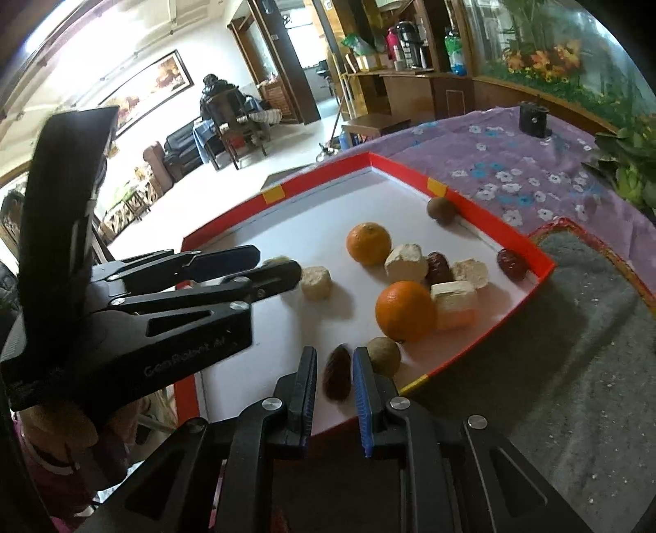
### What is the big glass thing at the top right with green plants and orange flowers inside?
A fish tank

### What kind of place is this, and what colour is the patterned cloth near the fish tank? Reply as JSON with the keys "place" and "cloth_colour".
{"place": "indoor room", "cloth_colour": "purple"}

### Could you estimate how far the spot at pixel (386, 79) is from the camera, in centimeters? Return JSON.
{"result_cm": 117.7}

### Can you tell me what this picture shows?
A black gripper reaches toward a white board with a red and yellow border, which holds orange fruits, small brown items and pale chunks in a room with a fish tank.

